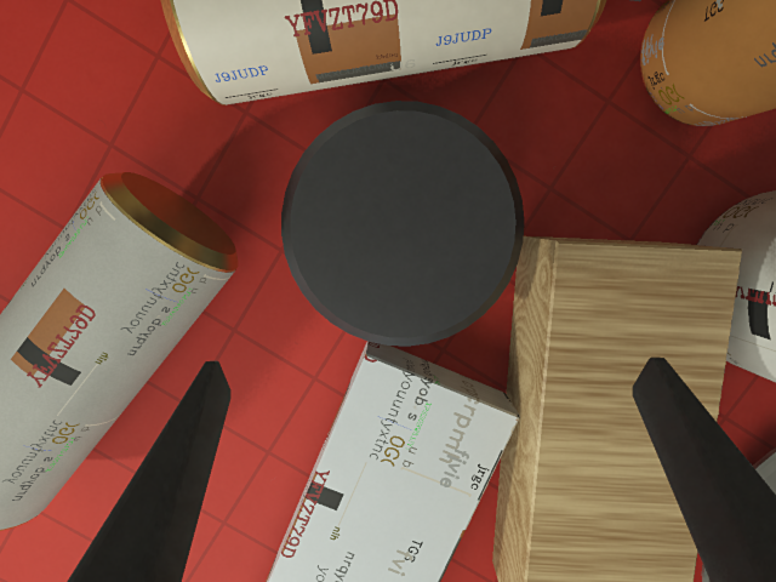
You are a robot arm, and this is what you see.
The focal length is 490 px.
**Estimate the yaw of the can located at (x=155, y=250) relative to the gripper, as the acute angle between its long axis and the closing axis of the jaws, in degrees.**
49°

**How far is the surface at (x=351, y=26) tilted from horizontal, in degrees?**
40°

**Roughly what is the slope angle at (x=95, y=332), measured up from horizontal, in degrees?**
21°

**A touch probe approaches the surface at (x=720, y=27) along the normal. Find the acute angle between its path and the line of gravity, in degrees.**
90°

